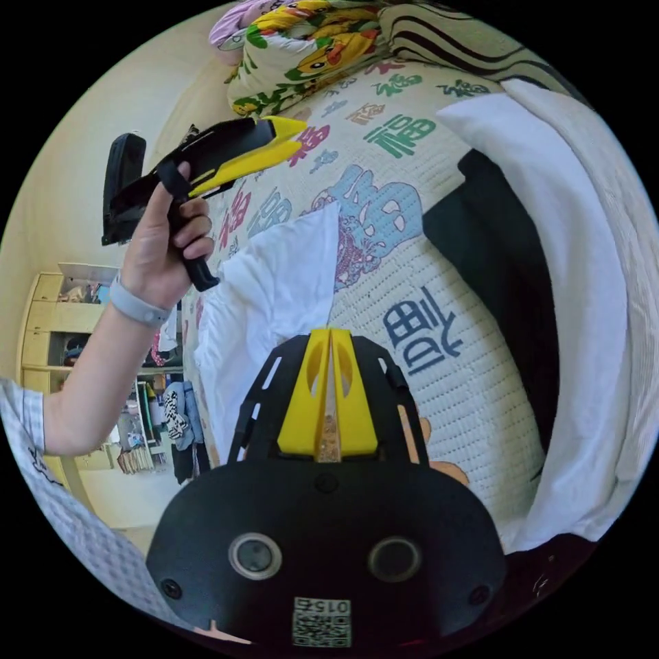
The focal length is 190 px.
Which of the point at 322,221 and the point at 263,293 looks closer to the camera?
the point at 322,221

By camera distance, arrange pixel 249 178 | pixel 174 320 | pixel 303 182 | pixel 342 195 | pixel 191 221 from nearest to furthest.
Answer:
1. pixel 191 221
2. pixel 342 195
3. pixel 303 182
4. pixel 249 178
5. pixel 174 320

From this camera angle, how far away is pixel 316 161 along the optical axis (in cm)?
23.1

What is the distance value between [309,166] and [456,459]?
41.4 cm

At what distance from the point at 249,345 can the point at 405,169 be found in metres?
0.32

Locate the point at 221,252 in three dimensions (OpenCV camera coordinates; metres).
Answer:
(-0.293, -0.220, 0.444)

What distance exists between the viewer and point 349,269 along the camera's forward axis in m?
0.19

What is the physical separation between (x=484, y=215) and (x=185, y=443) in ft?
3.07

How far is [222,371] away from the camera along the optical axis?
1.295 ft

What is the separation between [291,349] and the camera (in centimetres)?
9.9

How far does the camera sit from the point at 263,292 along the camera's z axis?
0.27m

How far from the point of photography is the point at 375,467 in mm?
48

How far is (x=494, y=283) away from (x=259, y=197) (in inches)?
17.04

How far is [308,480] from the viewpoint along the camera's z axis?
0.147ft

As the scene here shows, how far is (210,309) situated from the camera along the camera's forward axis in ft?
1.46

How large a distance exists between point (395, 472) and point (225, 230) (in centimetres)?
60.1

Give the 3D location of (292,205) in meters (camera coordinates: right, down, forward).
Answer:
(-0.058, -0.199, 0.256)

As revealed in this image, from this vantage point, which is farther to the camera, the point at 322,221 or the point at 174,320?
the point at 174,320

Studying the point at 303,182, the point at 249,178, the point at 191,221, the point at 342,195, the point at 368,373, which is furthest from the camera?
the point at 249,178

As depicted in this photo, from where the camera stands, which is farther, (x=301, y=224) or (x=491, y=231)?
(x=301, y=224)

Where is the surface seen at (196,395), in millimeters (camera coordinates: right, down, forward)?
(-511, 232, 612)

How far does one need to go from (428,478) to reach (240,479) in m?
0.06

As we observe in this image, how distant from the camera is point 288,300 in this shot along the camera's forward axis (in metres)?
0.24
